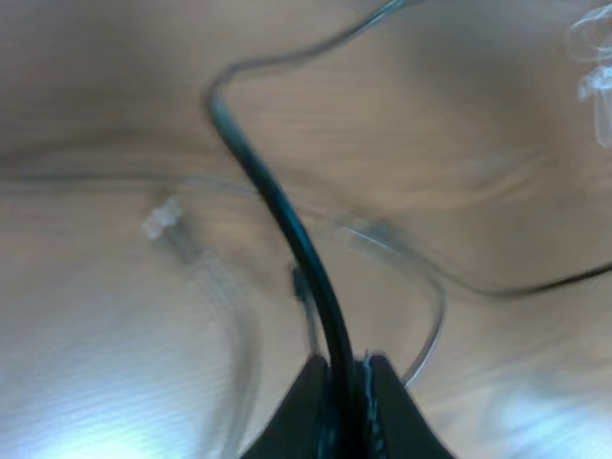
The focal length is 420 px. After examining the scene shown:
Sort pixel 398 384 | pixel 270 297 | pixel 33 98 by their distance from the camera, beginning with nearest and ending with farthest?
pixel 398 384 → pixel 33 98 → pixel 270 297

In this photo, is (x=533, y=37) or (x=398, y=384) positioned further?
(x=533, y=37)

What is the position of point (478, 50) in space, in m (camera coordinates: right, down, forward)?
(0.191, -0.199, 0.440)

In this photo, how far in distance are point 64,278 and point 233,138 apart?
13.6 cm

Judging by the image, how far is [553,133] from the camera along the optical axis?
0.488 meters

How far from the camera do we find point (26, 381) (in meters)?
0.232

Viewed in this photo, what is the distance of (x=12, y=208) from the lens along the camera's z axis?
23.8 centimetres

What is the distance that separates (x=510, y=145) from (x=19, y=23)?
437mm

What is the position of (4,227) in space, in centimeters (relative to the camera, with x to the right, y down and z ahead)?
(-15.9, -0.1, 23.6)

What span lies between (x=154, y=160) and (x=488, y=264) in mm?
319

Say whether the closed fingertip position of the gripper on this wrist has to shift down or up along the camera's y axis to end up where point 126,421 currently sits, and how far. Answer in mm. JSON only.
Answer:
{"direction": "down", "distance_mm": 77}

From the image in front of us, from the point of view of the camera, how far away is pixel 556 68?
1.676 ft

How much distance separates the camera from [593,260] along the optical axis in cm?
49.5

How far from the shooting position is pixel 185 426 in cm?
26.2

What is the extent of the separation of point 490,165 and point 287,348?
0.288 meters

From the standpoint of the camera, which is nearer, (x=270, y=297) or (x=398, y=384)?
(x=398, y=384)

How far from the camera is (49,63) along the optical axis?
255 mm

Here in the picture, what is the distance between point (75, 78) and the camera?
0.854 ft

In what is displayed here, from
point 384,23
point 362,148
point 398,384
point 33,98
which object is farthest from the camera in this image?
point 384,23

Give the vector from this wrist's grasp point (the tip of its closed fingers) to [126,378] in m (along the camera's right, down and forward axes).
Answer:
(-0.113, 0.053, 0.157)

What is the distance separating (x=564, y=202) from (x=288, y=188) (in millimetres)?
370

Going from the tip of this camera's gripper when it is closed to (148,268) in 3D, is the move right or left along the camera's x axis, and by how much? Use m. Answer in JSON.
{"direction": "left", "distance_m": 0.105}

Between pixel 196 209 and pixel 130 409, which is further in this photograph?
pixel 196 209

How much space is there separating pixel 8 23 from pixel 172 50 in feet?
0.284

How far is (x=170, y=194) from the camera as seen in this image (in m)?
0.276

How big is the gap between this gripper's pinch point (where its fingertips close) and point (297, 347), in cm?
21.3

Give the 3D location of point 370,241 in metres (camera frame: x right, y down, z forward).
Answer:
(0.054, 0.010, 0.341)
